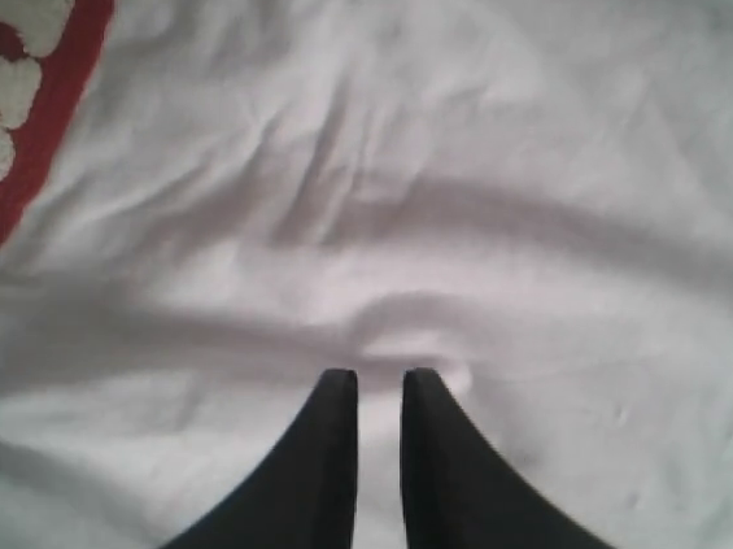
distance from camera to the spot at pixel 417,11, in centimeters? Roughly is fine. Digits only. 19
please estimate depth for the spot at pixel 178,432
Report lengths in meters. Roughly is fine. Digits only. 0.22
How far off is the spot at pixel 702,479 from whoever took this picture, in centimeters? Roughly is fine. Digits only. 20
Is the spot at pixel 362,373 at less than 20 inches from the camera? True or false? true
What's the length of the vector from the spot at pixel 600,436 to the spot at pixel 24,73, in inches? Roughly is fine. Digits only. 8
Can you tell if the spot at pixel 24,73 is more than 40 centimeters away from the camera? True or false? false
